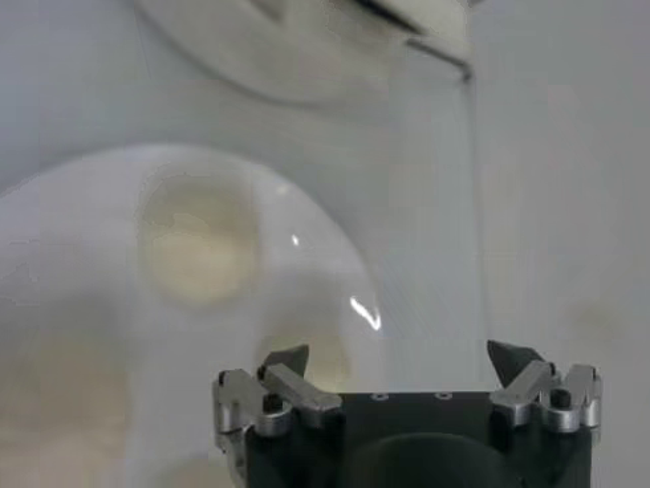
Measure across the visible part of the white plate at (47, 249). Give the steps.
True span ≈ 19.5 cm
Edge pixels: (91, 156), (211, 437)
Apparent span = √((211 − 91)² + (437 − 156)²) = 306 px
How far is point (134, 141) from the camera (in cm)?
29.9
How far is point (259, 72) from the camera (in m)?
0.380
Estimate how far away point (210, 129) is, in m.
0.341
